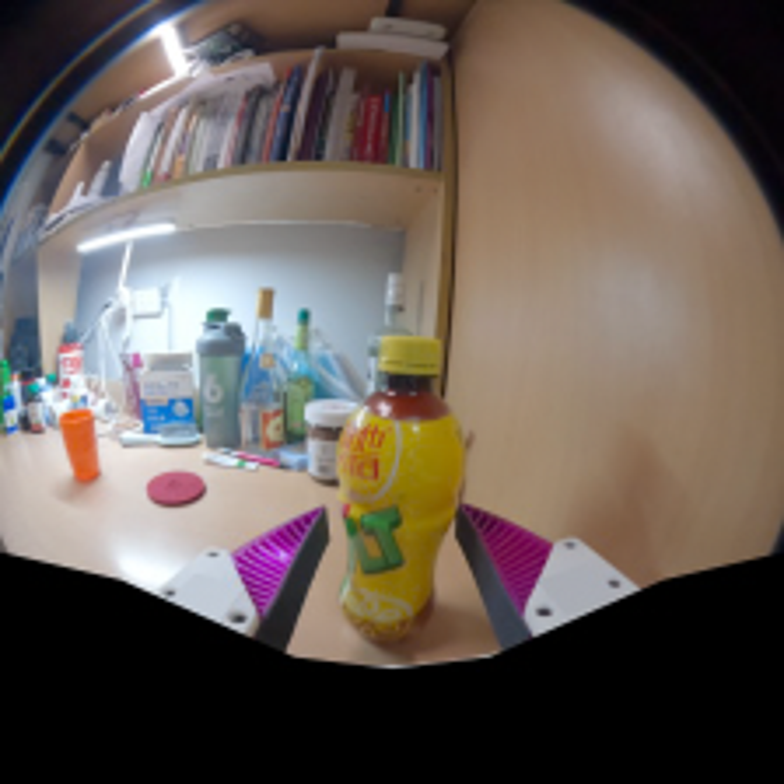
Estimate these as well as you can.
The width of the yellow bottle is 6 cm.
The distance from the camera to the yellow bottle comes out to 13 cm.
